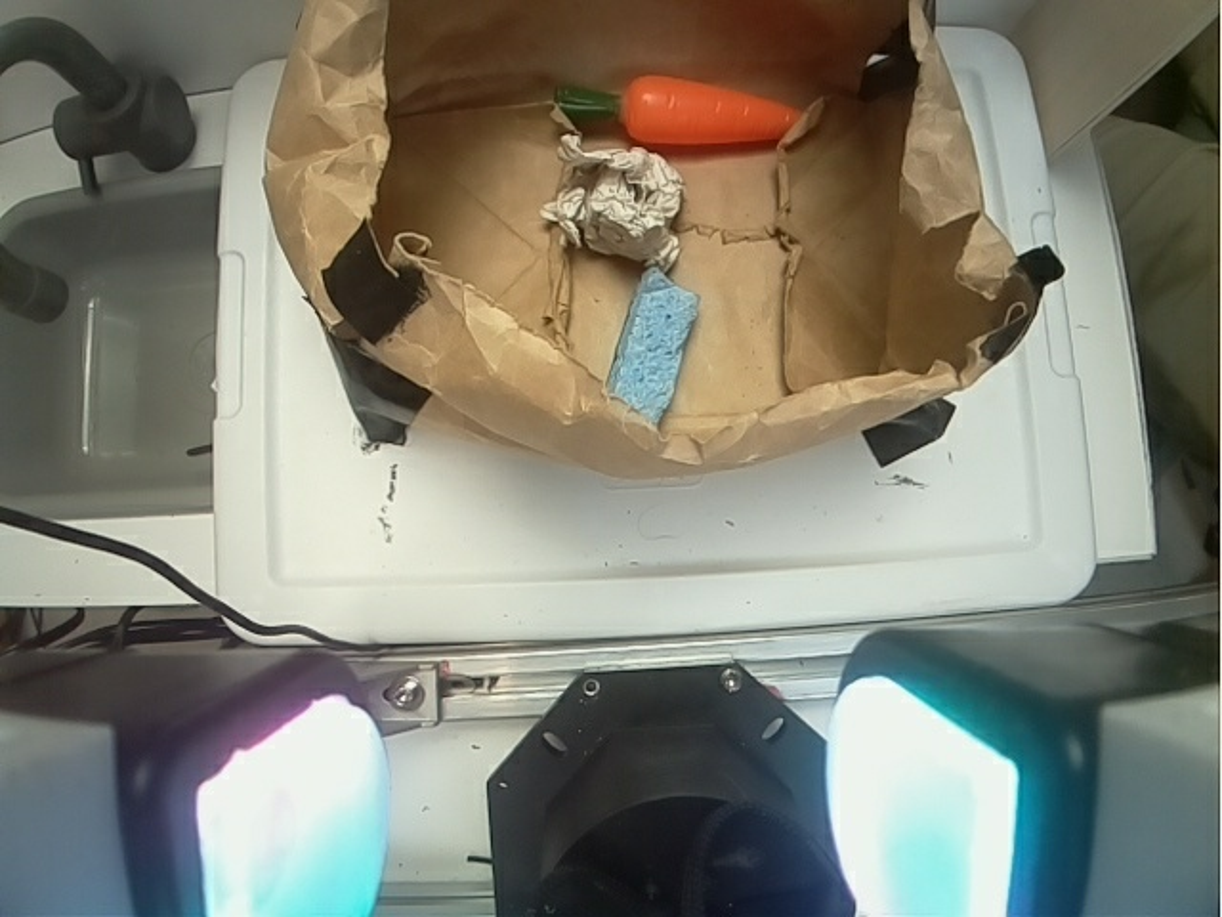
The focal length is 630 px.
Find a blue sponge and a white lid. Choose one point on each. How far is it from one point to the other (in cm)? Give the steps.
Blue sponge: pixel (655, 342), depth ≈ 27.6 cm
White lid: pixel (671, 535), depth ≈ 28.6 cm
Offset across the image ≈ 8.6 cm
Depth offset = 28.6 − 27.6 = 1.0 cm
Distance = √(offset across the image² + depth offset²) = √(8.6² + 1.0²) = 8.7 cm
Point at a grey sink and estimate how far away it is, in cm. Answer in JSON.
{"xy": [96, 342], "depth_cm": 38.5}
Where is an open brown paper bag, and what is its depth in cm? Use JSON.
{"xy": [489, 373], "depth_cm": 17.4}
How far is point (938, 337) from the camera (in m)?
0.219
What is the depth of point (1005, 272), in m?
0.171
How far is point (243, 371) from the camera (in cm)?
29.8
